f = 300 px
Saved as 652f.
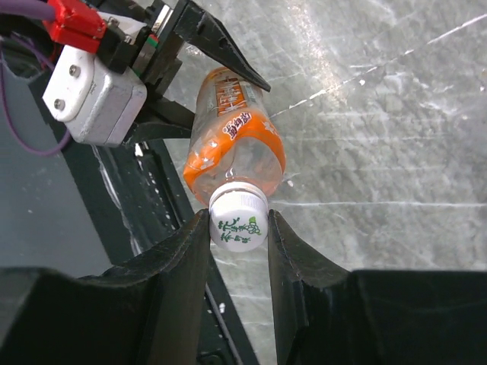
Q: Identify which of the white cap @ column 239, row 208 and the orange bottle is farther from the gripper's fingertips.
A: The orange bottle.
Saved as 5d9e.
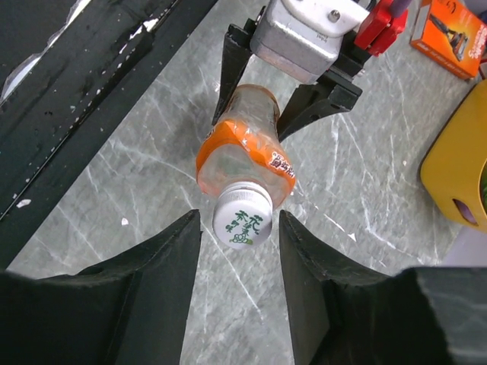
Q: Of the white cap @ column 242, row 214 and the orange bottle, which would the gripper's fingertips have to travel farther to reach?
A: The orange bottle.
